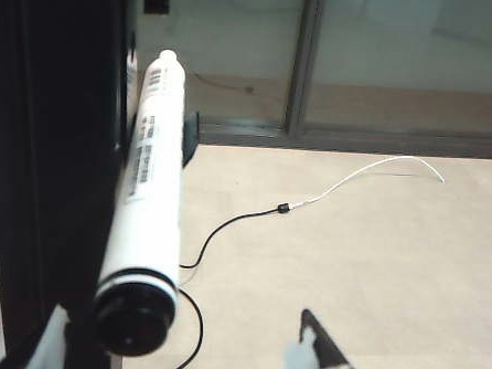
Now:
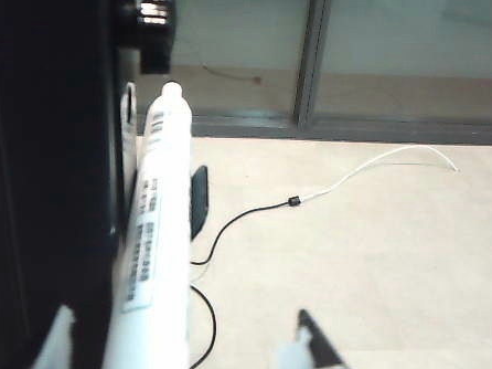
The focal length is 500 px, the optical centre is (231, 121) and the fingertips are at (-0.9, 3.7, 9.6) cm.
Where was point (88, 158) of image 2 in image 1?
[99, 80]
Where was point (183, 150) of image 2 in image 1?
[177, 97]
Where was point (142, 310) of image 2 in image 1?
[141, 201]
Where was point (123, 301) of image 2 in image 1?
[125, 196]
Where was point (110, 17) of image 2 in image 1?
out of view
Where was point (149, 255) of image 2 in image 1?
[147, 166]
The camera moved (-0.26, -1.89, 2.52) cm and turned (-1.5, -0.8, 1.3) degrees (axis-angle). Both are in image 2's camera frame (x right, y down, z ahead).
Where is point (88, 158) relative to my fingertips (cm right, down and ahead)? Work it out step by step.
Same point in image 1: (99, 80)
Lens distortion: small
With the camera's turn undone = (99, 80) rotated by (1.5, 0.8, -1.3) degrees = (105, 70)
Shift in y = 70 − 158 = -88 px
Pixels from centre = 70 − 121 = -51 px
Depth = (focal length × move down − pixels from centre × move ahead) / shift = (500 × (-1.89) − (-51) × 2.52) / (-88) = (-945 − (-128.52)) / (-88) = -816.48 / (-88) = 9.3 cm
Right of the camera = (x − centre x) × depth / focal length = (88 − 231) × 9.3 / 500 = -2.7 cm
Down from the camera = (y − centre y) × depth / focal length = (158 − 121) × 9.3 / 500 = 0.7 cm
Offset = (right, down, depth) − fingertips = (-2.7, 0.7, 9.3) − (-0.9, 3.7, 9.6) = (-1.8, -3.0, -0.3) cm
Would closing now pinch that exact spot? no
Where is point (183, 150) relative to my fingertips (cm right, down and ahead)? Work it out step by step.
Same point in image 1: (177, 97)
Lens distortion: small
With the camera's turn undone = (177, 97) rotated by (1.5, 0.8, -1.3) degrees = (183, 85)
Shift in y = 85 − 150 = -65 px
Pixels from centre = 85 − 121 = -36 px
Depth = (focal length × move down − pixels from centre × move ahead) / shift = (500 × (-1.89) − (-36) × 2.52) / (-65) = (-945 − (-90.72)) / (-65) = -854.28 / (-65) = 13.1 cm
Right of the camera = (x − centre x) × depth / focal length = (183 − 231) × 13.1 / 500 = -1.3 cm
Down from the camera = (y − centre y) × depth / focal length = (150 − 121) × 13.1 / 500 = 0.8 cm
Offset = (right, down, depth) − fingertips = (-1.3, 0.8, 13.1) − (-0.9, 3.7, 9.6) = (-0.4, -2.9, 3.5) cm
Would closing now pinch that exact spot? no
